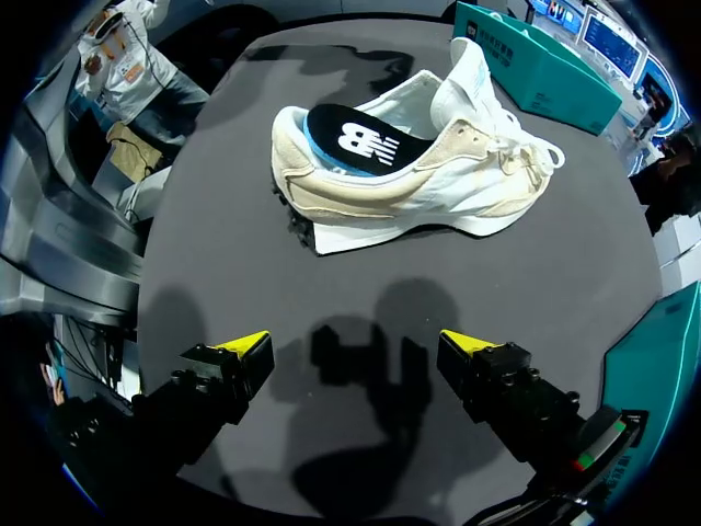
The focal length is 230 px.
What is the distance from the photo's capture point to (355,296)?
19.8cm

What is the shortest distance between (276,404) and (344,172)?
0.654ft

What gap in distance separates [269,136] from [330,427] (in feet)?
1.14

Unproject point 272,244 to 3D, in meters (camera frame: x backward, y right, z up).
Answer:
(-0.221, -0.083, 0.007)

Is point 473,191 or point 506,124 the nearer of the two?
point 506,124

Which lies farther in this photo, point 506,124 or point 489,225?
point 489,225

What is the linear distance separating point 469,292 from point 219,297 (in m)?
0.24

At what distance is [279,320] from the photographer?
7.68 inches

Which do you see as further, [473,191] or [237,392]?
[473,191]

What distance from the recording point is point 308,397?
0.17m

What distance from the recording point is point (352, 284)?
0.20m

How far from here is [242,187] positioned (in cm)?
25.0

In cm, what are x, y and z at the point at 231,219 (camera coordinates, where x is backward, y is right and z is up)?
(-23.6, -14.1, 3.7)

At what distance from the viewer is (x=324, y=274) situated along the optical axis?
207 mm

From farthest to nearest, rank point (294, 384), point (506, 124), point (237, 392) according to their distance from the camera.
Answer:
point (294, 384) → point (506, 124) → point (237, 392)

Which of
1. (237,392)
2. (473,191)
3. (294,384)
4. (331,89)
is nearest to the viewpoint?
(237,392)

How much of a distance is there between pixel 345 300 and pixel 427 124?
0.17 m

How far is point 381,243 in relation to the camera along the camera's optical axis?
0.696 feet

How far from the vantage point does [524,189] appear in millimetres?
159

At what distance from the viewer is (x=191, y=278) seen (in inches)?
8.49

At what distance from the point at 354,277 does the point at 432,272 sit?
7.0cm

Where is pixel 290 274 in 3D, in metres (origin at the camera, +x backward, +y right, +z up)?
(-0.209, -0.060, -0.020)

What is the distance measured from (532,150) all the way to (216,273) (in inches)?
12.86
